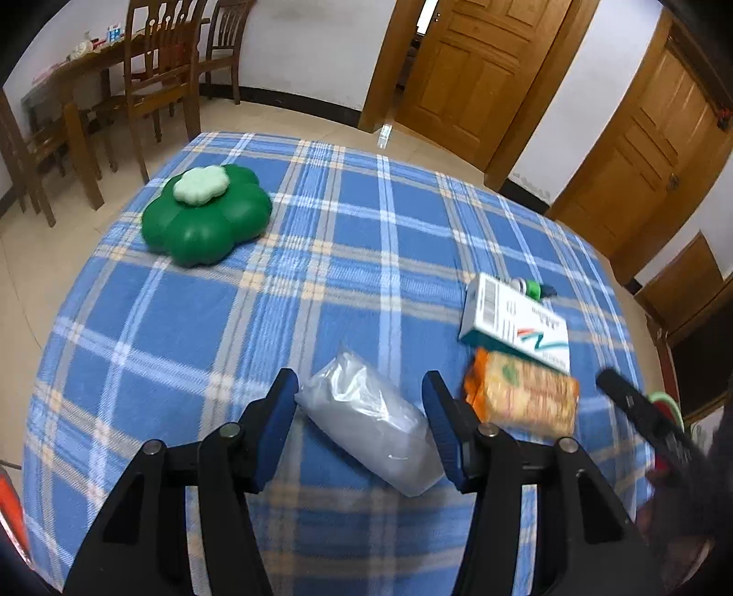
So how far away from us is point (x=544, y=169) in this picture? Roughly is fine.

~130 cm.

Could you tell me how far apart point (x=292, y=311) and point (x=462, y=481) really are? Roughly is fine.

~12 cm.

What is the distance between the camera and point (x=557, y=417)? Roughly is fine.

~13 cm.

What's the camera depth reading for point (x=182, y=408)? Roughly is fine.

~11 cm.

Now find how far point (x=555, y=309) is from point (x=544, y=169). Roughly is fine.

~162 cm.

